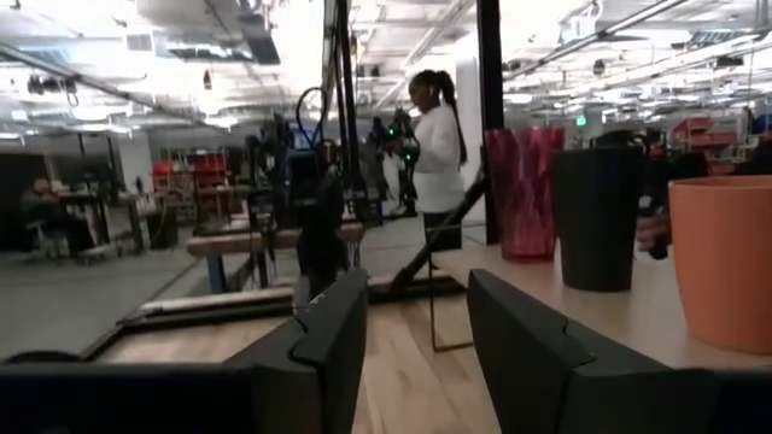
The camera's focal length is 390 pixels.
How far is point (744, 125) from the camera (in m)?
4.915
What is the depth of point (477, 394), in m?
0.465
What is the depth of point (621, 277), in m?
0.358
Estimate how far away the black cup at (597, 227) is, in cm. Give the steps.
Actual size ≈ 13.0 cm
Endpoints: (597, 148), (597, 291)
Size in pixels = 291 - 148 = 143 px
Distance from the camera = focal length · actual size / size in pixels = 390 · 13.0 / 143 = 35.5 cm
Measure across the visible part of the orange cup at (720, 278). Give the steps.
Actual size ≈ 11.3 cm
Endpoints: (720, 177), (720, 346)
Size in pixels = 346 - 177 = 169 px
